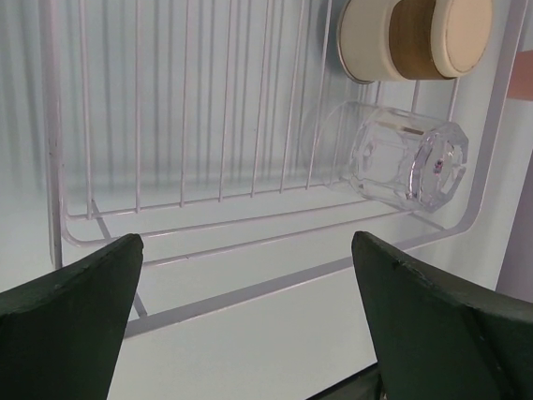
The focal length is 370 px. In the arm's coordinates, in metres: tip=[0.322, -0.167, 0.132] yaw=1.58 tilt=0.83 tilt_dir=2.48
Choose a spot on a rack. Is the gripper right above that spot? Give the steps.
Rack: pixel (191, 81)
Where the gripper would land: (143, 183)
Error right in the picture ~ 0.039 m
Error up in the picture ~ 0.068 m
Picture right, in the arm's axes = (cos(yaw), sin(yaw)) = (cos(1.58), sin(1.58)) = (-0.009, 1.000)
Picture up, in the arm's axes = (-sin(yaw), cos(yaw)) = (-1.000, -0.009)
Move = error right * picture right + error up * picture up = 0.039 * (-0.009, 1.000) + 0.068 * (-1.000, -0.009) = (-0.068, 0.038) m
Goal = tip + move = (0.322, -0.167) + (-0.068, 0.038) = (0.254, -0.129) m
Distance to move = sqrt((-0.068)**2 + 0.038**2) = 0.078 m
Lined up (within 0.02 m)? 0.078 >= 0.02, so no
